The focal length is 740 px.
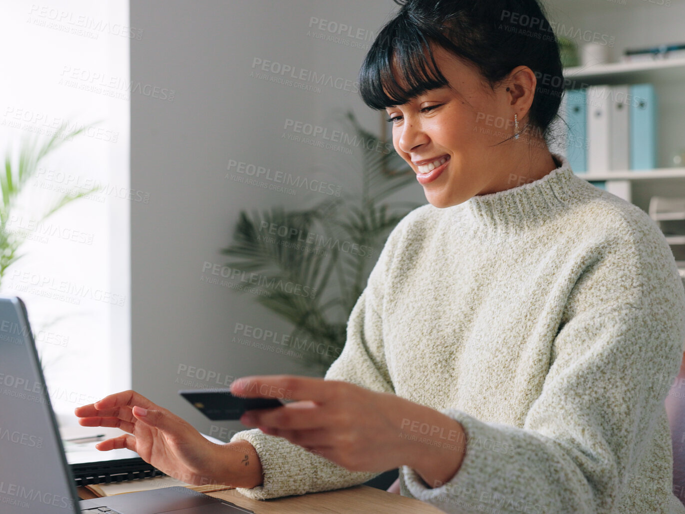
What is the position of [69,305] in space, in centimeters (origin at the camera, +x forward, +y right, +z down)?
(262, -98, 17)

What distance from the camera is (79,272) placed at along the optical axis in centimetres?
258

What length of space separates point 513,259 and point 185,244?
70.0 inches

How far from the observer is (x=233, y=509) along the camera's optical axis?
2.91 ft

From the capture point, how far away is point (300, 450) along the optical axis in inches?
39.4

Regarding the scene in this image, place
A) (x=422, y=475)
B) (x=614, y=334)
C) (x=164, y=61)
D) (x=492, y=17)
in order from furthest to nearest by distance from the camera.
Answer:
1. (x=164, y=61)
2. (x=492, y=17)
3. (x=614, y=334)
4. (x=422, y=475)

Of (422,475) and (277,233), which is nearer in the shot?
(422,475)

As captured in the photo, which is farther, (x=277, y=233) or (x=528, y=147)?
(x=277, y=233)

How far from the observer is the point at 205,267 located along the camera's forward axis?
275 centimetres

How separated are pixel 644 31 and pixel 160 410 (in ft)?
8.60

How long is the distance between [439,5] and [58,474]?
0.78 metres

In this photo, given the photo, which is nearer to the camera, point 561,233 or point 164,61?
point 561,233

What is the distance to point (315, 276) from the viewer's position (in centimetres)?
295

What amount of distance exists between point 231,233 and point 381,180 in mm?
659

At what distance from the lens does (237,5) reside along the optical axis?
9.48 feet

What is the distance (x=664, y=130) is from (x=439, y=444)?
2563 mm

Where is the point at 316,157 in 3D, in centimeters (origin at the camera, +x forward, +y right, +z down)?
(326, -11, -44)

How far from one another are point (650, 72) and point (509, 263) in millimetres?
1959

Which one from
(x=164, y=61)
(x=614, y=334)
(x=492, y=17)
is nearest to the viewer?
(x=614, y=334)

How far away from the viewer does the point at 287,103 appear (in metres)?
3.17

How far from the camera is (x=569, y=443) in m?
0.75

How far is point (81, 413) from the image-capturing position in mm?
919

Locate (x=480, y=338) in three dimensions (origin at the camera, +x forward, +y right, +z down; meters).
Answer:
(1.06, 0.20, 0.12)
